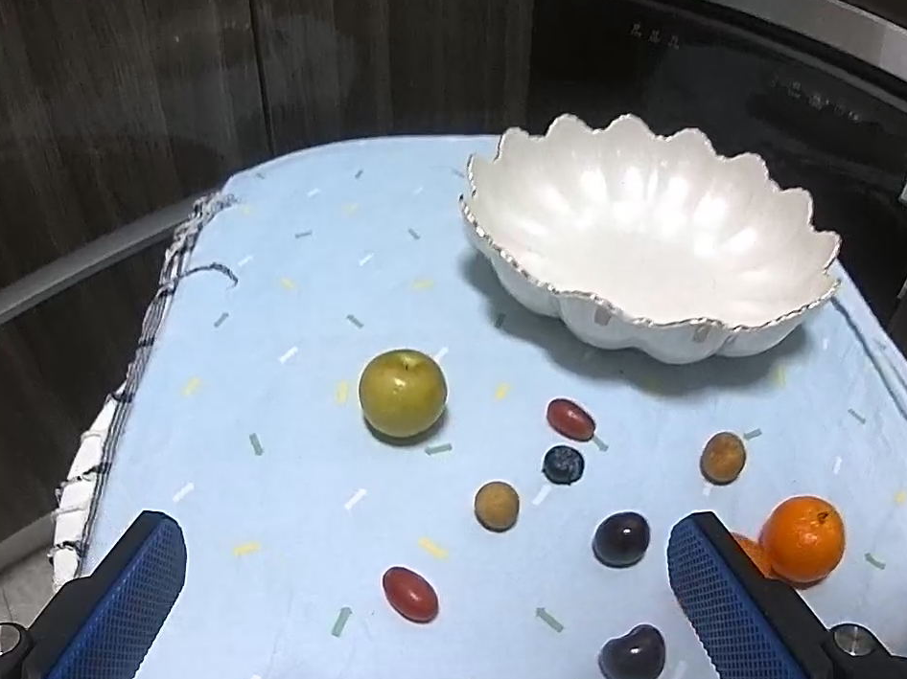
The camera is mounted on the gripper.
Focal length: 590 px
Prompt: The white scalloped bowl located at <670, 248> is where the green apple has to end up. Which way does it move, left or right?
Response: right

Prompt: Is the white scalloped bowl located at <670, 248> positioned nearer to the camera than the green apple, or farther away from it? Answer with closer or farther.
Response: farther

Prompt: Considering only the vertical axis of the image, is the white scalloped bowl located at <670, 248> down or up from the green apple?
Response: up

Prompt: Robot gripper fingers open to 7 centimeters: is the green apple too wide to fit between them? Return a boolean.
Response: False

